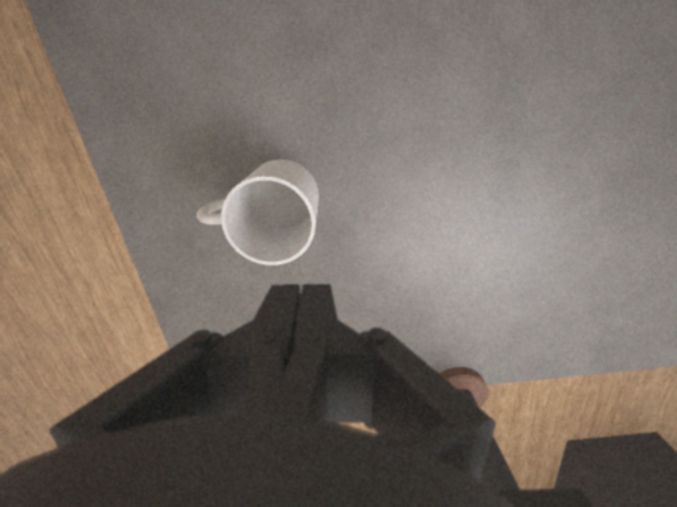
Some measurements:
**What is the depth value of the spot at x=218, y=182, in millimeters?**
375 mm

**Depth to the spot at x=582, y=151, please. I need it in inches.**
14.6 in

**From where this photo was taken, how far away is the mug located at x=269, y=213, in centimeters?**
38.7 cm

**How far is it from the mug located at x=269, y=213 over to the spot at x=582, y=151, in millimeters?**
372 mm

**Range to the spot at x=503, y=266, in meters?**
0.430 m

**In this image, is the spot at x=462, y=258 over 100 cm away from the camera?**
no

